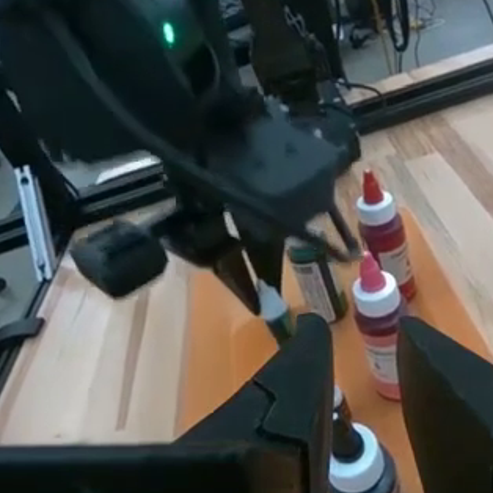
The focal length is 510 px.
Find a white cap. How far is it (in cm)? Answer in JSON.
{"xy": [354, 476], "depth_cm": 22.3}
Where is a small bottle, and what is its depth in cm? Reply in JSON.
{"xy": [382, 226], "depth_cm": 38.2}
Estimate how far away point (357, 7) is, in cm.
345.1
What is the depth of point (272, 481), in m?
0.040
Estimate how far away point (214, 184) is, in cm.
22.8
